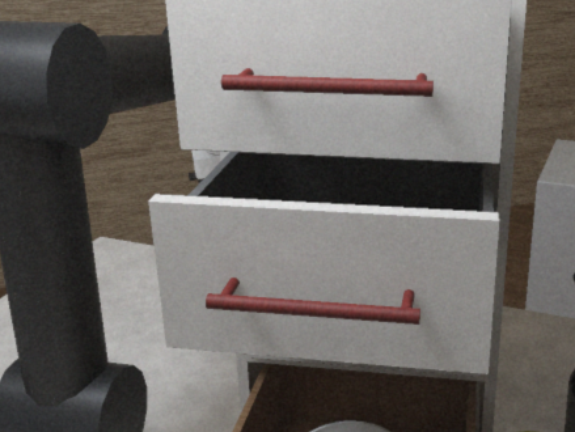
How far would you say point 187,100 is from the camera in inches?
23.65

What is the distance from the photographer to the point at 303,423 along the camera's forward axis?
952 mm

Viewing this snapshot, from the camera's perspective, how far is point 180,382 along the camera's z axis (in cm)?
107.3

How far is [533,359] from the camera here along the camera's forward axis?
3.524 ft

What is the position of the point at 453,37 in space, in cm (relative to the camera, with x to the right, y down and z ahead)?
(11.7, -12.6, 53.3)

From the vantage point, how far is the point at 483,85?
21.32 inches

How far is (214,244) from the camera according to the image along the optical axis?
566 millimetres

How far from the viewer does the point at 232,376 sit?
1080 mm

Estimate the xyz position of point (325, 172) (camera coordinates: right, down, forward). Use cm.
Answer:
(4.0, -4.6, 81.2)

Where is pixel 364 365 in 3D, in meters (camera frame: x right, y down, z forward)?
(0.082, 0.159, 0.814)

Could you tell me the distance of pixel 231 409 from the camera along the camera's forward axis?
1012mm

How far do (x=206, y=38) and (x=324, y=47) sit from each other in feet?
0.29

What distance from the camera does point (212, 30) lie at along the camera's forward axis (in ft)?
1.88
